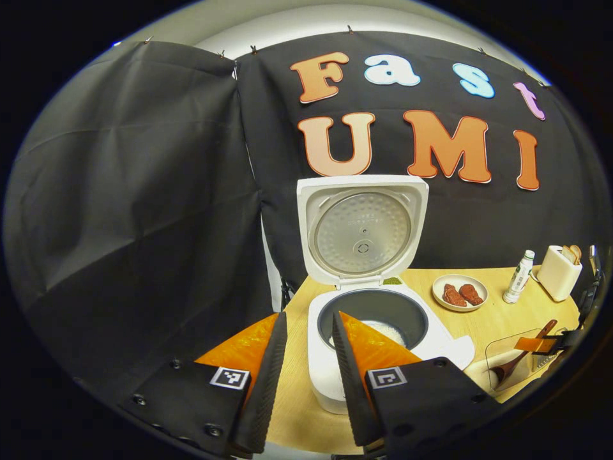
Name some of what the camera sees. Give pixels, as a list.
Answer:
- white rice cooker (334,377)
- spoon (521,358)

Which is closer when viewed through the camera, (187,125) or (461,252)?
(187,125)

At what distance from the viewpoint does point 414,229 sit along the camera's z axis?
1.129 ft

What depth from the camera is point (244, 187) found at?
2.992 ft

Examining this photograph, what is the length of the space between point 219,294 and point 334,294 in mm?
556

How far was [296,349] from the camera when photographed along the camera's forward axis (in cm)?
41.5

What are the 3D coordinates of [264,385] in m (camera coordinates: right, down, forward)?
(-0.018, 0.074, 0.061)

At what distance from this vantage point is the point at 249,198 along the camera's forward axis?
37.33 inches

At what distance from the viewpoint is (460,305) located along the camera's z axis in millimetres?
431

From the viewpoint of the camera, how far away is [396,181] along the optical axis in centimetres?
30.4

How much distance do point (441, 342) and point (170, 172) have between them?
0.829 meters

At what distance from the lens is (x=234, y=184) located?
848 millimetres

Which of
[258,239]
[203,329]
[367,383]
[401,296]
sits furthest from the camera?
[258,239]

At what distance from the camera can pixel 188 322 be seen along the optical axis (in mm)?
571

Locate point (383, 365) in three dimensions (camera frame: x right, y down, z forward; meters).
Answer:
(0.036, 0.072, 0.071)

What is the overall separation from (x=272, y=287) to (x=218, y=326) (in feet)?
1.697

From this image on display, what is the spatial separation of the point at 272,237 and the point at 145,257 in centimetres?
67.8
